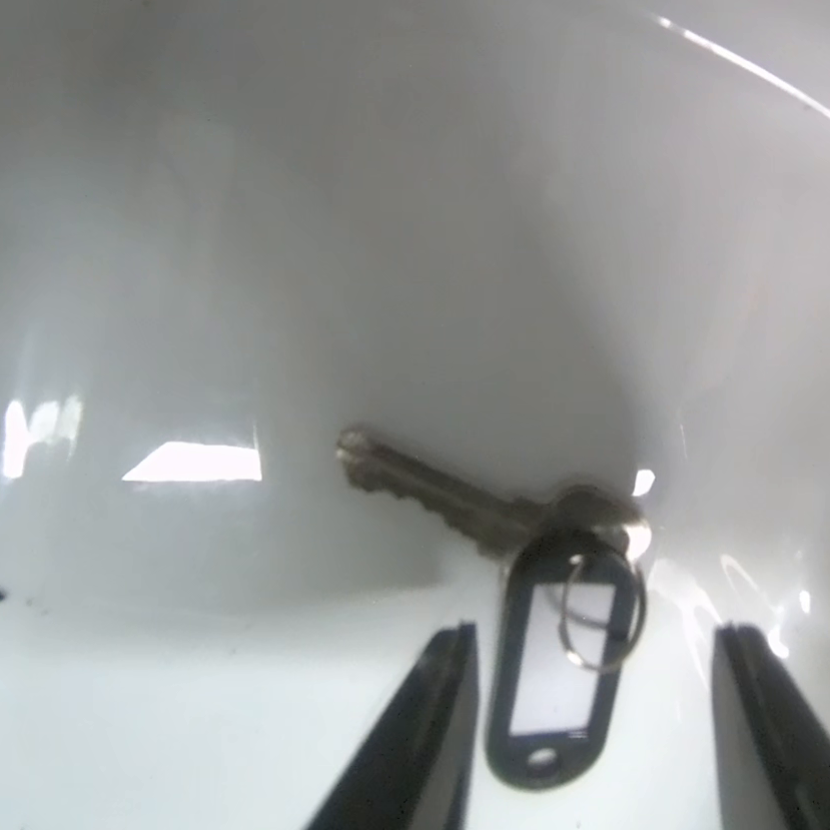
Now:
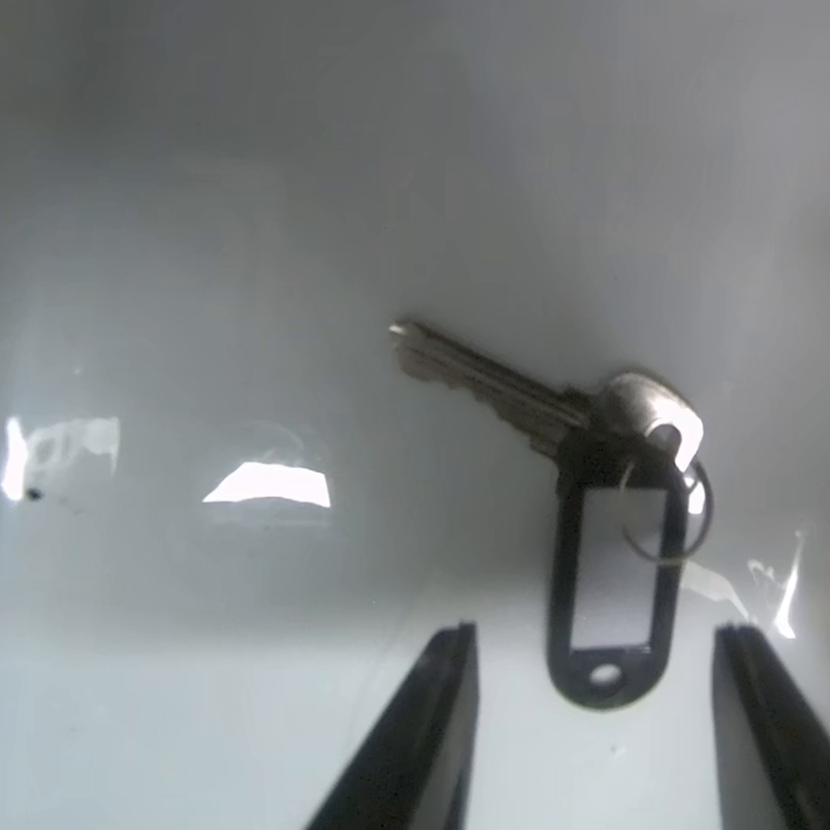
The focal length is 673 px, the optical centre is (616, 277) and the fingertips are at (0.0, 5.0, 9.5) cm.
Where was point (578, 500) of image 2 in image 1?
[525, 595]
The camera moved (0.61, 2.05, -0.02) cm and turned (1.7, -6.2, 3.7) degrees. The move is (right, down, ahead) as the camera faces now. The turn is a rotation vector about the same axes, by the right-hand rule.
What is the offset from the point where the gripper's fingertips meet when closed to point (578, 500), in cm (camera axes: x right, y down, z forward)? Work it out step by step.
Match in image 1: (525, 595)
Lens distortion: small
With the camera's turn undone = (525, 595) rotated by (-1.7, 6.2, -3.7) degrees = (619, 620)
Disparity in y = 620 - 500 = 120 px
Pixels from centre = 620 - 277 = 343 px
Depth = (focal length × move down - pixels from centre × move ahead) / disparity = (673 × 2.05 - 343 × (-0.02)) / 120 = (1379.65 - (-6.86)) / 120 = 1386.51 / 120 = 11.6 cm
Right of the camera ≈ -0.7 cm
Down from the camera ≈ 3.6 cm
Offset = (right, down, depth) - fingertips = (-0.7, 3.6, 11.6) - (0.0, 5.0, 9.5) = (-0.7, -1.4, 2.1) cm
If I closed now, would that point be between the fingertips? no
